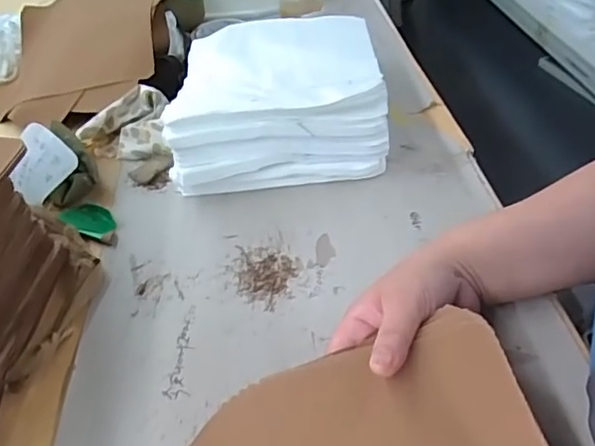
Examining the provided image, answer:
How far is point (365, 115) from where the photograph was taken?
1.690ft

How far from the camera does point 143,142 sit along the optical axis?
622 mm

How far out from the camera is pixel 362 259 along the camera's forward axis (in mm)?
487

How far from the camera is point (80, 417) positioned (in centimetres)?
39.9

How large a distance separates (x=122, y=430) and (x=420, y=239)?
28.2cm

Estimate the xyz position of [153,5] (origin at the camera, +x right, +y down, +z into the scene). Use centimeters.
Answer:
(-18.7, -28.3, 69.9)

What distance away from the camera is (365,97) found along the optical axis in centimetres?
50.4

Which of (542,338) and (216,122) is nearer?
(542,338)

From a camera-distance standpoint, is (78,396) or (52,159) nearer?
(78,396)

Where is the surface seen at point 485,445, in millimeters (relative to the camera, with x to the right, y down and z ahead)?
(99, 117, 309)

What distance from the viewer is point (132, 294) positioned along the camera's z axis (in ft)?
1.596

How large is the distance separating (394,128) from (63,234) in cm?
35.3

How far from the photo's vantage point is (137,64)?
670mm

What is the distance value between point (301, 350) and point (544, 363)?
0.170 m

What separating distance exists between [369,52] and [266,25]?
0.147 meters

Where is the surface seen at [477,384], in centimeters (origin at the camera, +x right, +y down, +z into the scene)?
(10.0, 8.9, 32.2)

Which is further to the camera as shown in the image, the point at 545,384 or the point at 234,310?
the point at 234,310

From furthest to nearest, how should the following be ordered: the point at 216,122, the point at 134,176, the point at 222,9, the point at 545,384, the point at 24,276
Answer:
the point at 222,9, the point at 134,176, the point at 216,122, the point at 24,276, the point at 545,384

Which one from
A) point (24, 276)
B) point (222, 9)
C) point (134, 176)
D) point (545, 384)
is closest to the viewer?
point (545, 384)

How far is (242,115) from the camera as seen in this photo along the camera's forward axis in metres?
0.507

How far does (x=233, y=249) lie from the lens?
510 millimetres

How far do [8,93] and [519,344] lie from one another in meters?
0.726

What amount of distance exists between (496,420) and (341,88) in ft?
1.032
